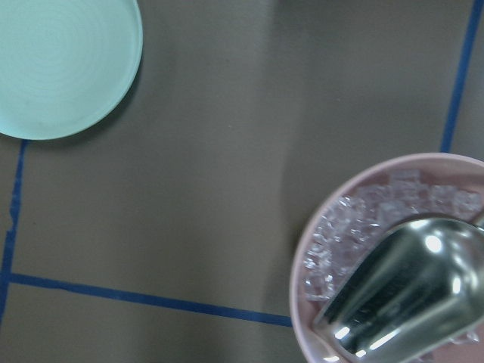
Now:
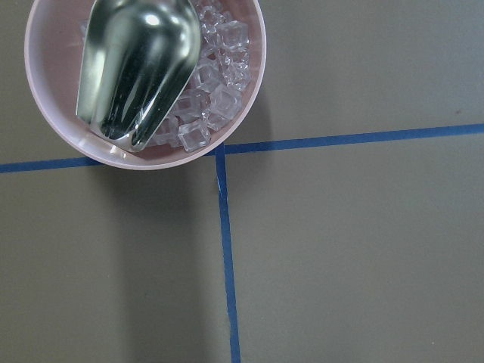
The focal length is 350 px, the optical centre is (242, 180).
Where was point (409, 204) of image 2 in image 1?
out of view
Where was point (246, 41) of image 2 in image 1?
out of view
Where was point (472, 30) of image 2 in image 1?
out of view
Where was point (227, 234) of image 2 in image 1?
out of view
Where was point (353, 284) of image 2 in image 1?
out of view
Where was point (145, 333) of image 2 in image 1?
out of view
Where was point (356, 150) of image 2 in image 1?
out of view
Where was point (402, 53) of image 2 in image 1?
out of view
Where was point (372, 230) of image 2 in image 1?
out of view
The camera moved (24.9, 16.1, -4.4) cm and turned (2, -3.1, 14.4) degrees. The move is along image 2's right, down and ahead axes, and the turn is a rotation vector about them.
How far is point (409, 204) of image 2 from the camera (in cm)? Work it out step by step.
In image 1: out of view, so can't triangulate
Depth by eye ≈ 38.2 cm
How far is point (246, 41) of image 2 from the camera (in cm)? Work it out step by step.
In image 1: out of view, so can't triangulate
Depth by eye ≈ 32.8 cm
